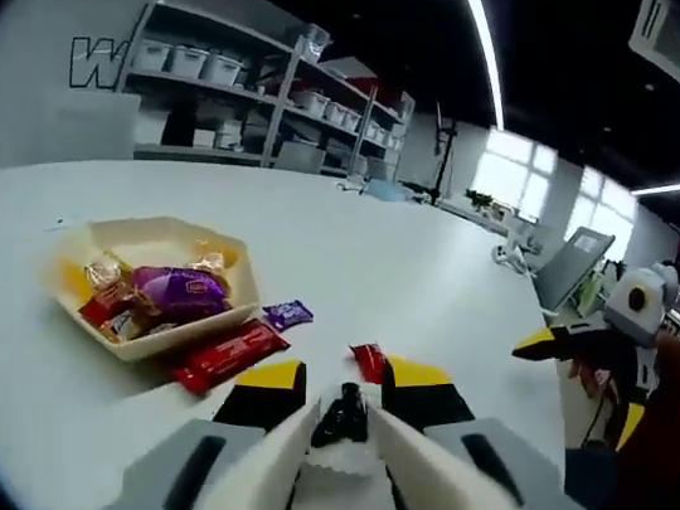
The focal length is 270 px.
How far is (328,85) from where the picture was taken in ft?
8.88

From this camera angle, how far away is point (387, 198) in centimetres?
120.3

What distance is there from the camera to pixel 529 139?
13.284 feet

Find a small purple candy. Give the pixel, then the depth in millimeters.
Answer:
(287, 312), 222 millimeters

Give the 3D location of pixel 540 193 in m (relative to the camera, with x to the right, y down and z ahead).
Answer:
(4.030, -1.189, 4.104)

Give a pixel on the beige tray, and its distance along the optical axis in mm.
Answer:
[243,281], 226 mm

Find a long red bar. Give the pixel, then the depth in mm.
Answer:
(231, 355), 154 mm

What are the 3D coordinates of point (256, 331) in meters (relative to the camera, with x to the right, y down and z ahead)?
(-0.061, 0.057, 0.183)

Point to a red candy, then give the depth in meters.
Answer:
[369,362], 0.192 meters

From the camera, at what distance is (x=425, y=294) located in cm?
36.1

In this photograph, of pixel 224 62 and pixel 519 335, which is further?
pixel 224 62

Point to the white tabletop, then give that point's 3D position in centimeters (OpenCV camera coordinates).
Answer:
[411,262], at (13.0, 1.4, 47.6)

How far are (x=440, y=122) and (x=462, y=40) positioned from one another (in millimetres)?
1904

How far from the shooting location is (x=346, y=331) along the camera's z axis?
239mm

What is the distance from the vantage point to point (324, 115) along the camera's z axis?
2.73 m

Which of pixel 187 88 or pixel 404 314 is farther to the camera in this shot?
pixel 187 88

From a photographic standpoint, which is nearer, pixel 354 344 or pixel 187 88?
pixel 354 344

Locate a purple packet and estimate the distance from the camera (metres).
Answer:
(180, 287), 0.158 metres

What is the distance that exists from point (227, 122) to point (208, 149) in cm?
40.1

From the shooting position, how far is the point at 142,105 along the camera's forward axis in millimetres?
1474

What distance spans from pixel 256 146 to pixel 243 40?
1264 millimetres

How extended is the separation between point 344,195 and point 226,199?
56.1 centimetres

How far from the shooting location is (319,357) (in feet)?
0.65
